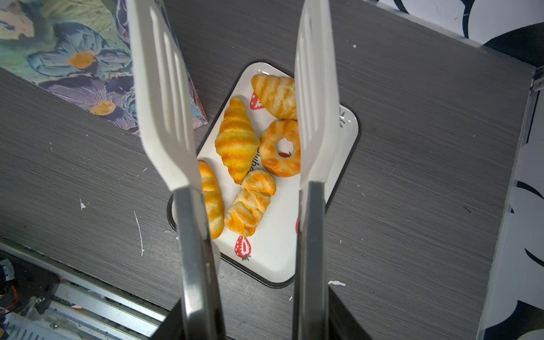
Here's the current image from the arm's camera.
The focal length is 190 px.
Q1. Do you know how wide the fat croissant at [244, 214] is? Answer in a sentence.
A1. I'd put it at 5.6 centimeters.

